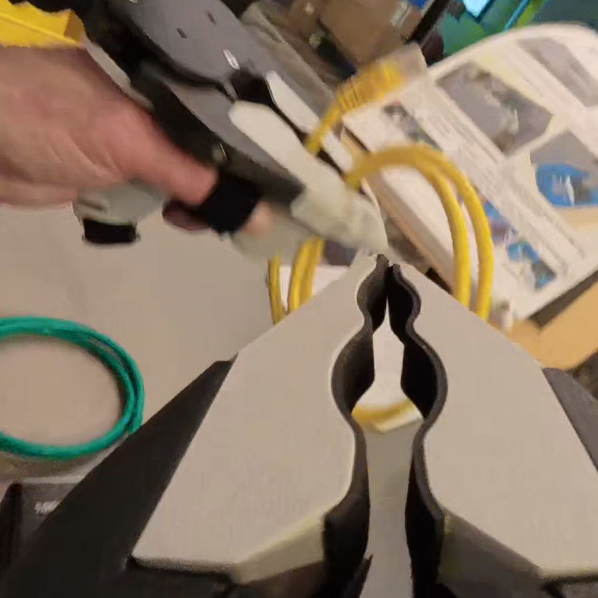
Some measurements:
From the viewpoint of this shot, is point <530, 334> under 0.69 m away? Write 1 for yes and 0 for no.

1

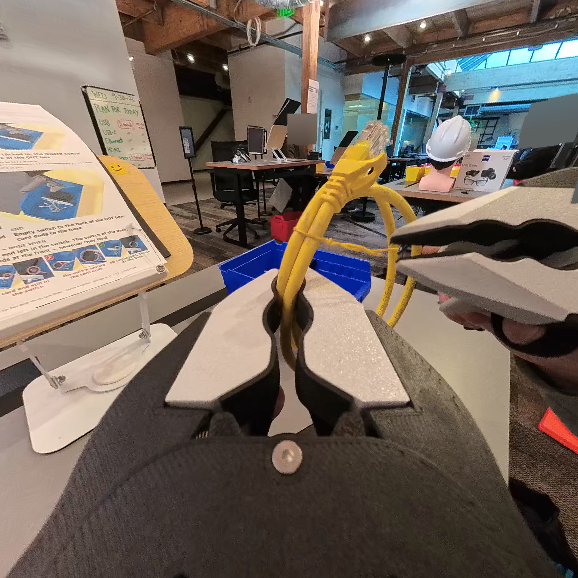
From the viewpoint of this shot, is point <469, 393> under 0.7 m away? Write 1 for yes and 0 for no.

1

